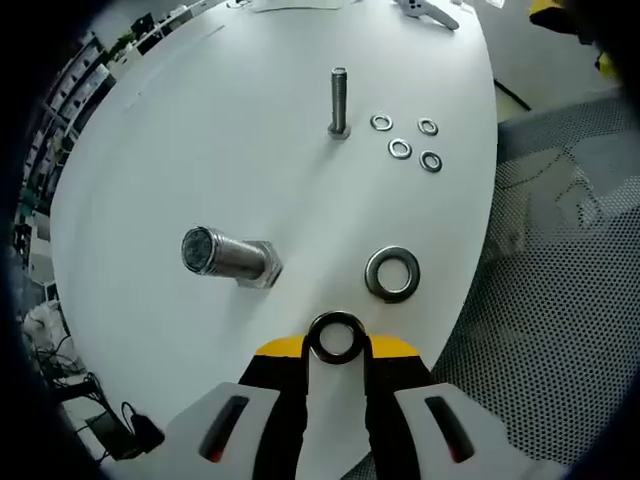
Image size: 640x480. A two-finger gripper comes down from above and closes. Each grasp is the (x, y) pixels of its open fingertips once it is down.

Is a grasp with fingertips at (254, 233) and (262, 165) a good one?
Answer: No

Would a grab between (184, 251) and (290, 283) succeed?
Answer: Yes

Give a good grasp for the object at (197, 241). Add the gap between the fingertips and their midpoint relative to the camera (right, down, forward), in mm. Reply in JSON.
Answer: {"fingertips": [[207, 292], [252, 216]], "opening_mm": 47, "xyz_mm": [-53, 6, 97]}

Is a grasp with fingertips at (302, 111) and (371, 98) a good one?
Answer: Yes

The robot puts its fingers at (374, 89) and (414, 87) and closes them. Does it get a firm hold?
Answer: No

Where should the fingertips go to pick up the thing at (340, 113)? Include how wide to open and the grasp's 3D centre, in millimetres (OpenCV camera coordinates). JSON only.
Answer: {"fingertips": [[313, 110], [364, 103]], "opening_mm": 36, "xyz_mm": [4, -92, 120]}

